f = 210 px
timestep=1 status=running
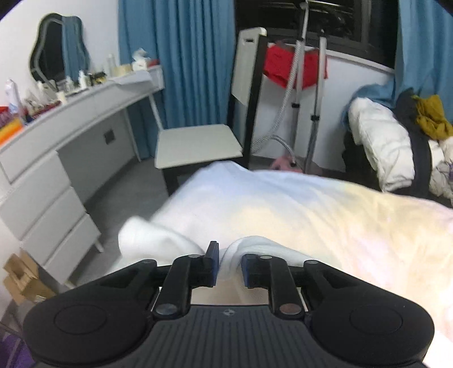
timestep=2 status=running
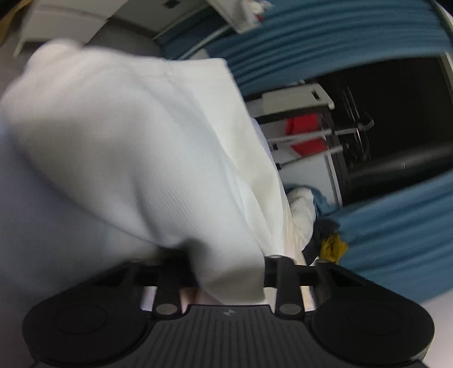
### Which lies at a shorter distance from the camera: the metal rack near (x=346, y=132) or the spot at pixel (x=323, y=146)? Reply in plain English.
That's the metal rack near (x=346, y=132).

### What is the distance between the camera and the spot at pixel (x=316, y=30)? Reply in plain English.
Close to 1117 mm.

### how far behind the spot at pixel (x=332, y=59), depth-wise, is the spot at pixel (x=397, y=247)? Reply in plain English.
by 211 mm

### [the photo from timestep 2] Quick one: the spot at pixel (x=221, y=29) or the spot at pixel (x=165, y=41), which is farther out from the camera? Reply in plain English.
The spot at pixel (x=165, y=41) is farther.

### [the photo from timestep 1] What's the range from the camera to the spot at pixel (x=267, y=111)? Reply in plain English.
Around 1229 mm.

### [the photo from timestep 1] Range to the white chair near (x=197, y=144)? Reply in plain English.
Around 1053 mm.

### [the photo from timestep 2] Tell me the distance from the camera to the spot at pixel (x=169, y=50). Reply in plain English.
I'd say 1433 mm.

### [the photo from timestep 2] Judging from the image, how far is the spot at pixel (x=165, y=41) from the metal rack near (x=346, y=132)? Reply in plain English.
Around 1618 mm, point to point.

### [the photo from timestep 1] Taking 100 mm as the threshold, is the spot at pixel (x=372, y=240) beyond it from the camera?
Yes

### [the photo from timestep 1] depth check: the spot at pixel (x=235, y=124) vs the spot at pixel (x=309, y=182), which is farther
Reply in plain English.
My answer is the spot at pixel (x=235, y=124).

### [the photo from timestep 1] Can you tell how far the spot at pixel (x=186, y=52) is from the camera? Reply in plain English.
The spot at pixel (x=186, y=52) sits about 1170 mm away.

